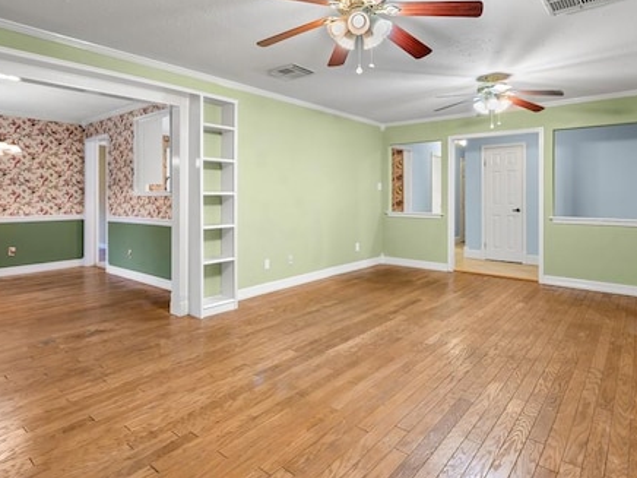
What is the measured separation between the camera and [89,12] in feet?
8.80

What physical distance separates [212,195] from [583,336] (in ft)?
12.5

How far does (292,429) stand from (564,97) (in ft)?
17.0

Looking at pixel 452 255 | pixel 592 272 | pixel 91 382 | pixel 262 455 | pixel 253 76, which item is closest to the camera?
pixel 262 455

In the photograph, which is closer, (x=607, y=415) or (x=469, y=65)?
(x=607, y=415)

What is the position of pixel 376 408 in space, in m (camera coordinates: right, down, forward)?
(0.34, 0.99, 2.41)

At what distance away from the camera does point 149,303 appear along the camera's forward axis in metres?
4.74

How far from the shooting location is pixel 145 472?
1.87 meters

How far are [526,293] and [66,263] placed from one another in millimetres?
7285

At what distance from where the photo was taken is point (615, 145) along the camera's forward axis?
5828mm

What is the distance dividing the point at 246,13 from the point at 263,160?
7.68ft

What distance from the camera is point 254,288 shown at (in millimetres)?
4994

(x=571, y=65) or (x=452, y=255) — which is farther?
(x=452, y=255)

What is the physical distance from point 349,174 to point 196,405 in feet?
15.1

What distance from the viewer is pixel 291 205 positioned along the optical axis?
17.8 ft

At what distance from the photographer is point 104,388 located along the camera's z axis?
2.67 m

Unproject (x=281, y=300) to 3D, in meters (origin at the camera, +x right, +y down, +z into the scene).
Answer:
(-0.44, 0.71, 4.79)

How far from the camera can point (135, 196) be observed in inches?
235

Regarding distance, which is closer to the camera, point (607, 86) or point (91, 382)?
point (91, 382)

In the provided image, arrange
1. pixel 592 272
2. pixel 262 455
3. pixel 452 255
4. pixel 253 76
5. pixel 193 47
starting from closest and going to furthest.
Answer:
pixel 262 455 → pixel 193 47 → pixel 253 76 → pixel 592 272 → pixel 452 255

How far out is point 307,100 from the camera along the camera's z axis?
5.29 metres

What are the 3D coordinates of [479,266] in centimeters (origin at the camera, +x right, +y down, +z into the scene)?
(280, 46, 689)

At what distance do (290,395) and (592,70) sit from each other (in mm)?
4266
